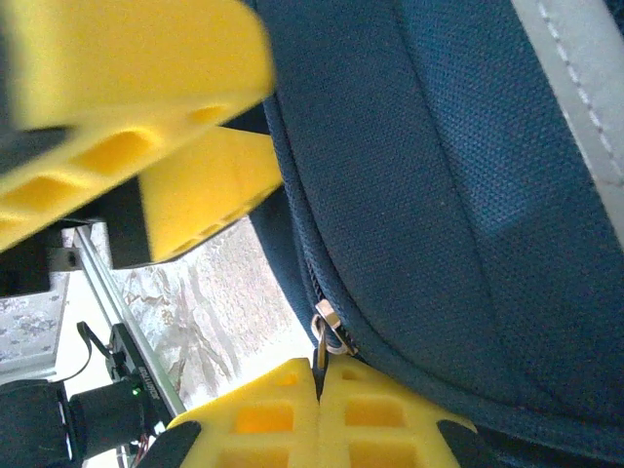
### I need the actual distance from the point at column 237, row 355 to the point at column 291, row 341, not the on-screen one. Tell me briefly.
Approximately 2.6 in.

### please estimate depth for the point at column 262, row 396
Tell me briefly.
The depth is 2.9 in.

### Which is the more faraway one, the point at column 397, row 387 or the point at column 291, row 341? Tell me briefly.
Farther: the point at column 291, row 341

### I'm trying to tell which is farther from the camera, the point at column 232, row 400 or the point at column 237, row 355. Tell me briefly.
The point at column 237, row 355 is the farther one.

### From where this photo was taken, how far away is the point at column 390, row 425? Tell me briefly.
Maybe 2.8 in.

### From this vantage point, how far off is the point at column 352, row 370? Tell me briefly.
It's 3.3 in away.

